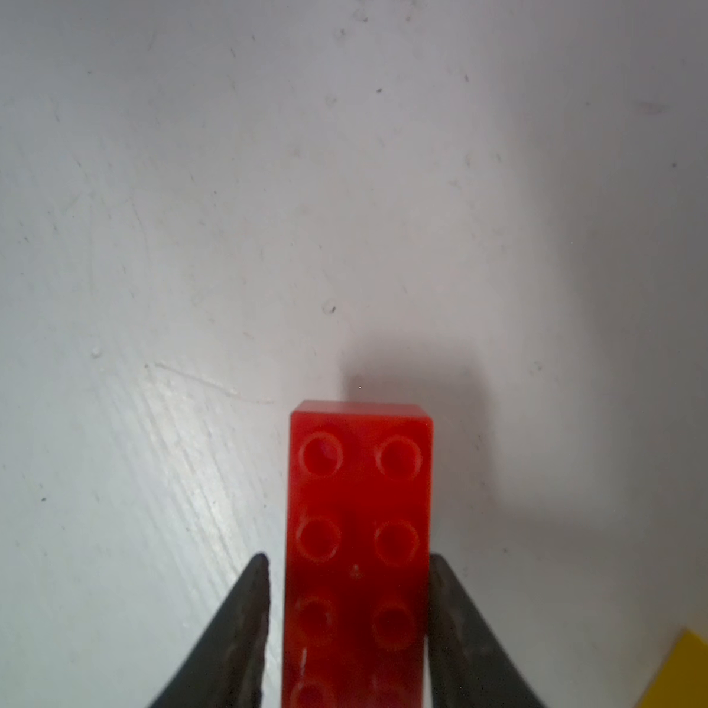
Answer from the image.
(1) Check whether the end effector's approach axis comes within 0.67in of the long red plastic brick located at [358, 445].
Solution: no
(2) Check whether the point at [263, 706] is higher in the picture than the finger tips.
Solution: no
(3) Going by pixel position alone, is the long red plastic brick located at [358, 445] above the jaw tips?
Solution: yes
